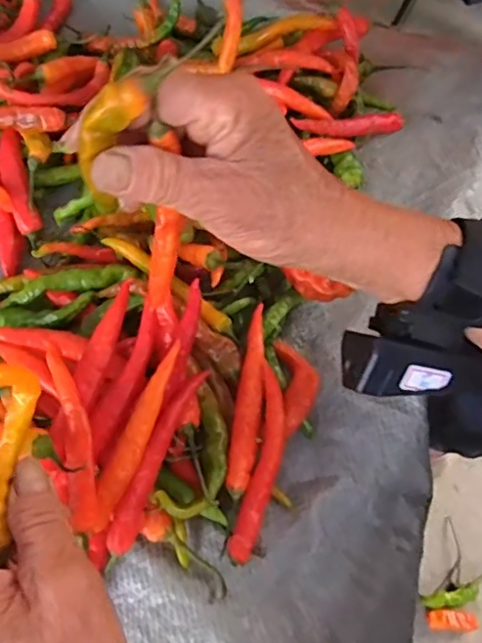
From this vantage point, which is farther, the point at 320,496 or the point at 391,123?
the point at 391,123

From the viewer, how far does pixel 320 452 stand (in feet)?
1.188

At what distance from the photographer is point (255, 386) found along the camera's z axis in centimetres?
34.9

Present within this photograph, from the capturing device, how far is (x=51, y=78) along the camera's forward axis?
1.444 feet

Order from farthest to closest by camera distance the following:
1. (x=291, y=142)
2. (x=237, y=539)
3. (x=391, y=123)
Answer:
(x=391, y=123) → (x=237, y=539) → (x=291, y=142)

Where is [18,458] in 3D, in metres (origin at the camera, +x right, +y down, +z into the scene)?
(-0.094, 0.058, 0.254)

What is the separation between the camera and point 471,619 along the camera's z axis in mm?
698

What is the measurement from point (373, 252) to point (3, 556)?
0.652 ft

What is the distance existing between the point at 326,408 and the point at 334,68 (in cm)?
24.8

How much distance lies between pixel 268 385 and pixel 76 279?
13.9 centimetres

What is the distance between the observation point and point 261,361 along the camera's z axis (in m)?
0.353

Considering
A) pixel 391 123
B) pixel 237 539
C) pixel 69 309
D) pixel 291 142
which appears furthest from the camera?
pixel 391 123

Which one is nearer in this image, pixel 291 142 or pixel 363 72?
pixel 291 142

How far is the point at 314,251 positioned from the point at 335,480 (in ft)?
0.506

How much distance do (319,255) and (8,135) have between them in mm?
295

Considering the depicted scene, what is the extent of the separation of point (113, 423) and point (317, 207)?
6.34 inches

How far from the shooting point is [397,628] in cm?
33.8

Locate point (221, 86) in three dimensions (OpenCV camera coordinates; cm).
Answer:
(-0.8, -9.3, 23.0)

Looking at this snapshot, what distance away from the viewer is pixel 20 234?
423 mm

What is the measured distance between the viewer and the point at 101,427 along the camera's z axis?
0.318 metres

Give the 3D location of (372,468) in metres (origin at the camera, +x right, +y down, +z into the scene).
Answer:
(0.075, 0.084, 0.353)

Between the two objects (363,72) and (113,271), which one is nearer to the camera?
(113,271)

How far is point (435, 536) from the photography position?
0.749 meters
